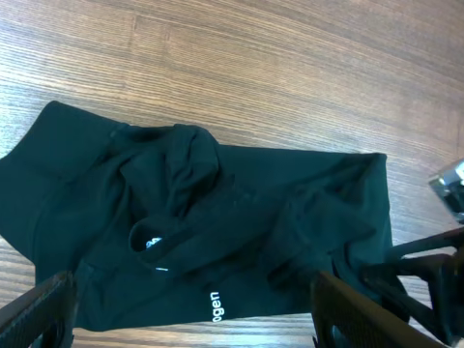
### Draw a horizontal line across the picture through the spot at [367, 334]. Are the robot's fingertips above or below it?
Above

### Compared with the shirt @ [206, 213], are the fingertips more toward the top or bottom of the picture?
Bottom

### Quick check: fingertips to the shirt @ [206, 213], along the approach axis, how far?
About 165 mm

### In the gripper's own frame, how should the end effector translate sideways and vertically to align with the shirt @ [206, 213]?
Right by 9 mm, down by 82 mm

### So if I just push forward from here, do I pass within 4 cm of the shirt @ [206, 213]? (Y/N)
N

